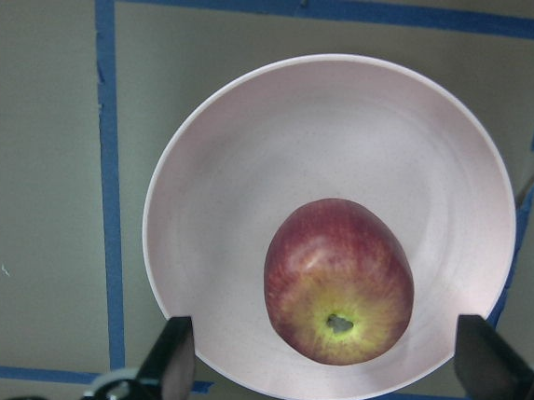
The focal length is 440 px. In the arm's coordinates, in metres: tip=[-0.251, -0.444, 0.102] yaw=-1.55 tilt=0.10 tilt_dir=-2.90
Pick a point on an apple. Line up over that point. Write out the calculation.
Apple: pixel (338, 293)
Going straight down, the gripper lands at: (318, 295)
Offset right in the picture ≈ 0.008 m
Offset up in the picture ≈ 0.001 m
Picture right, in the arm's axes = (cos(yaw), sin(yaw)) = (cos(-1.55), sin(-1.55)) = (0.021, -1.000)
Picture up, in the arm's axes = (-sin(yaw), cos(yaw)) = (1.000, 0.021)
Move = offset right × picture right + offset up × picture up = 0.008 × (0.021, -1.000) + 0.001 × (1.000, 0.021) = (0.001, -0.008) m
Target = tip + move = (-0.251, -0.444) + (0.001, -0.008) = (-0.250, -0.452) m
Distance to move = √(0.001² + (-0.008)²) = 0.008 m
Lined up already (within 0.02 m)? 0.008 < 0.02, so yes
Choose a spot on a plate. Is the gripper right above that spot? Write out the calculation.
Plate: pixel (311, 140)
Going straight down, the gripper lands at: (318, 295)
Offset right in the picture ≈ 0.000 m
Offset up in the picture ≈ 0.056 m
Picture right, in the arm's axes = (cos(yaw), sin(yaw)) = (cos(-1.55), sin(-1.55)) = (0.021, -1.000)
Picture up, in the arm's axes = (-sin(yaw), cos(yaw)) = (1.000, 0.021)
Move = offset right × picture right + offset up × picture up = 0.000 × (0.021, -1.000) + 0.056 × (1.000, 0.021) = (0.056, 0.001) m
Target = tip + move = (-0.251, -0.444) + (0.056, 0.001) = (-0.195, -0.443) m
Distance to move = √(0.056² + 0.001²) = 0.056 m
Lined up (within 0.02 m)? 0.056 ≥ 0.02, so no
